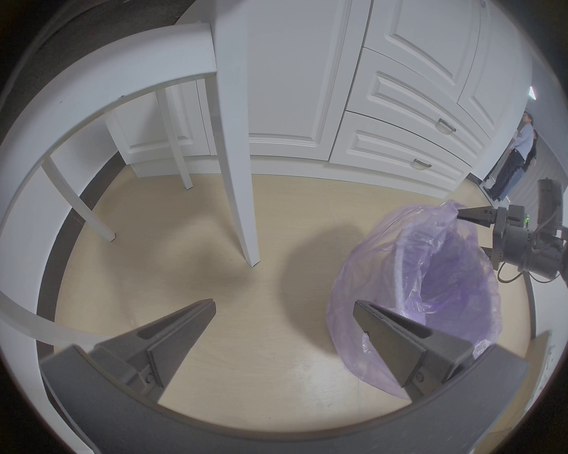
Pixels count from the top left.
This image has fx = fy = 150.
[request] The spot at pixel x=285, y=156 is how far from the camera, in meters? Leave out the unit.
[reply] 0.480
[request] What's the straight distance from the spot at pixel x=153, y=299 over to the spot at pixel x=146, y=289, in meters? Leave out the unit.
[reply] 0.035
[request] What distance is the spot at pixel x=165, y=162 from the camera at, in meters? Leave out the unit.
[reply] 0.469
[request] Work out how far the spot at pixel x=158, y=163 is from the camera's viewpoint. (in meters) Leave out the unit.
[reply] 0.467
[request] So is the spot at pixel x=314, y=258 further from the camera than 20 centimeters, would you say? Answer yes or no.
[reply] yes
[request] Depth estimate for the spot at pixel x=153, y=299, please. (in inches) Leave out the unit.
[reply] 10.8
